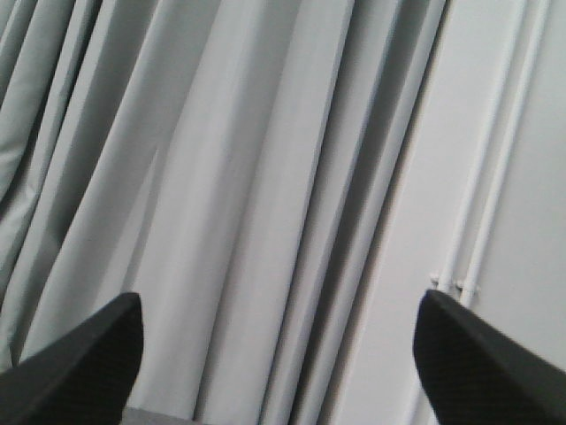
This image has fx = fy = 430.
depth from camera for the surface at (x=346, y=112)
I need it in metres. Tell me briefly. Seen from the camera, the surface at (x=346, y=112) lies at a depth of 0.803 metres.
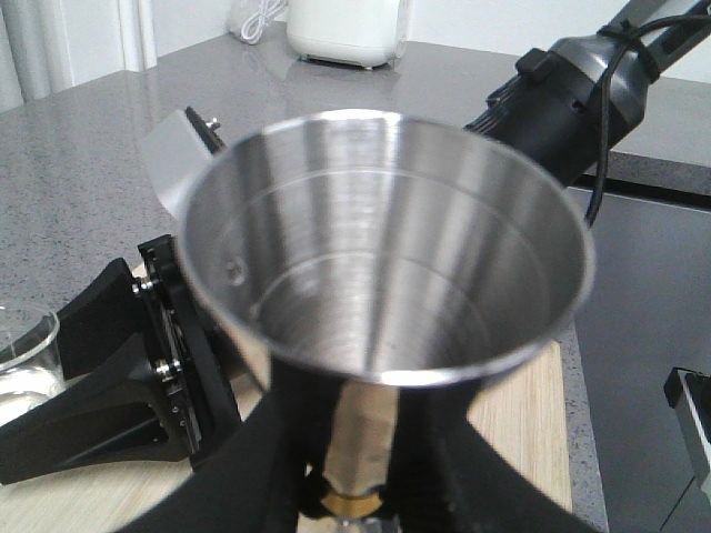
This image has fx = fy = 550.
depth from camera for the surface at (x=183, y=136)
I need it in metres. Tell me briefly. Seen from the camera, the surface at (x=183, y=136) lies at a depth of 0.199 metres.
